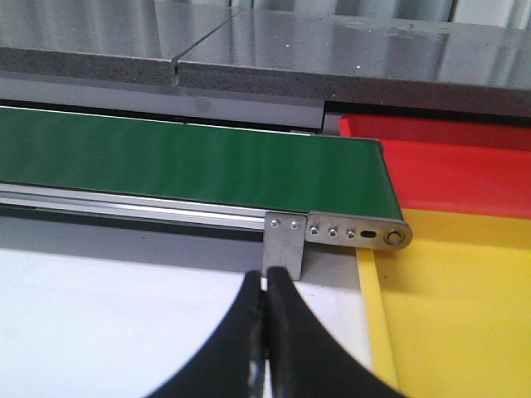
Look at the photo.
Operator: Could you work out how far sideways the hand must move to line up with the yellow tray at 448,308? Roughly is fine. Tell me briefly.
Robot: I'd say 6 in to the right.
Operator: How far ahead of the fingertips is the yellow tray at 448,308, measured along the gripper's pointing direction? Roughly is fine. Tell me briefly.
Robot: 7 in or so.
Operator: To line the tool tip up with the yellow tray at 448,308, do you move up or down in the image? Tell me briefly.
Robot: Go down.
